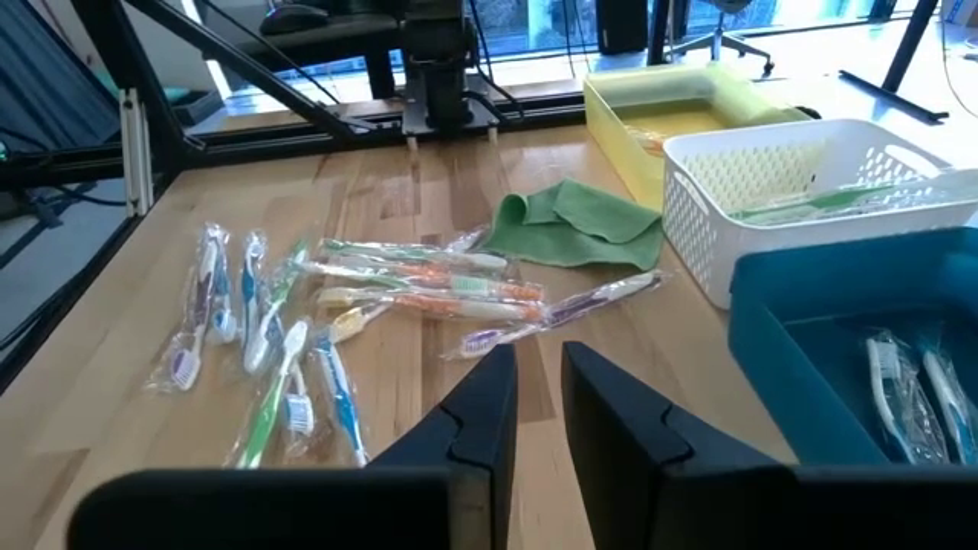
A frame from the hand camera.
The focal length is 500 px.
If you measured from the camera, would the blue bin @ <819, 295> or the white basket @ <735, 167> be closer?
the blue bin
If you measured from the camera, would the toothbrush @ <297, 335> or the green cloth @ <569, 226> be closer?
the toothbrush
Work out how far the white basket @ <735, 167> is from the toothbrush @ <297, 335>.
40.2 cm
